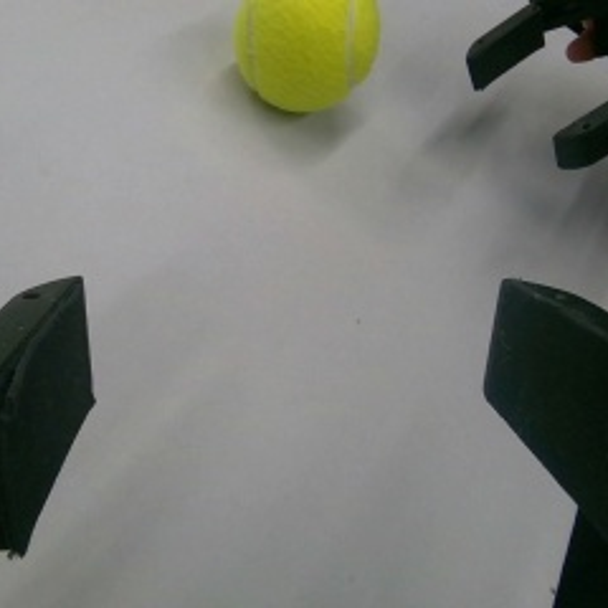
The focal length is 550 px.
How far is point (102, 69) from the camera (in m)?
0.254
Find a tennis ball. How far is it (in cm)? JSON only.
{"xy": [305, 41], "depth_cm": 22.9}
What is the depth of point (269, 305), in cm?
22.1
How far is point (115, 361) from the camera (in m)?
0.191
